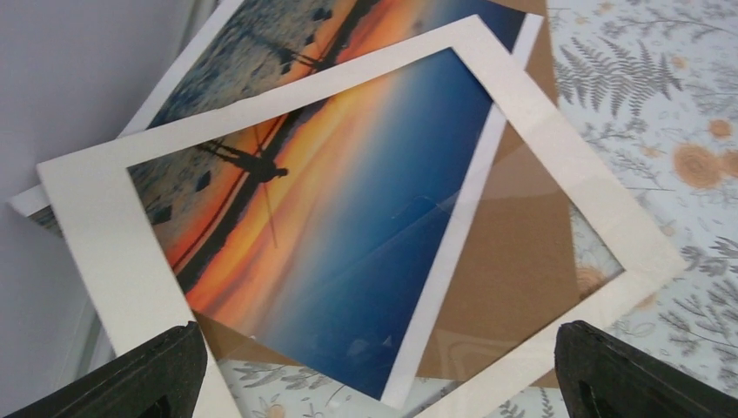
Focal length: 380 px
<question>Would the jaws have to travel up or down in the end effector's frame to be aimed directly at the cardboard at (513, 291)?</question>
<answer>down</answer>
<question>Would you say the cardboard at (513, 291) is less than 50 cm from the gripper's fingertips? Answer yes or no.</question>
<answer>yes</answer>
